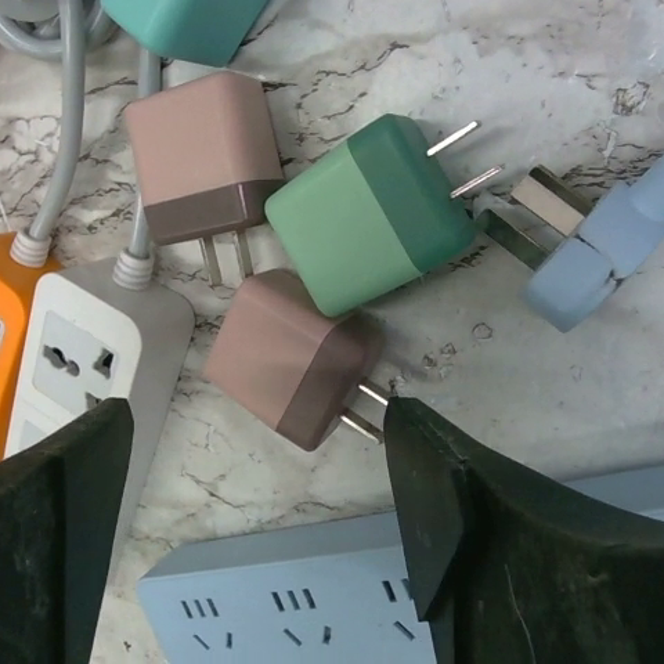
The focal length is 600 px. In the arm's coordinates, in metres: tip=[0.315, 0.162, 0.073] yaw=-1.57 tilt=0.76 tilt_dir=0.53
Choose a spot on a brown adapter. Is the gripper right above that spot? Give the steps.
Brown adapter: at (292, 358)
Where the gripper would land: (310, 374)
Gap right in the picture: about -0.005 m
Gap up in the picture: about 0.004 m
Picture right, in the arm's axes = (cos(yaw), sin(yaw)) = (cos(-1.57), sin(-1.57)) = (0.001, -1.000)
Picture up, in the arm's axes = (-sin(yaw), cos(yaw)) = (1.000, 0.001)
Move = gap right * picture right + gap up * picture up = -0.005 * (0.001, -1.000) + 0.004 * (1.000, 0.001) = (0.004, 0.005) m
Goal = tip + move = (0.315, 0.162) + (0.004, 0.005) = (0.319, 0.167) m
Distance to move = sqrt(0.004^2 + 0.005^2) = 0.006 m
Lined up (within 0.02 m)? 0.006 < 0.02, so yes
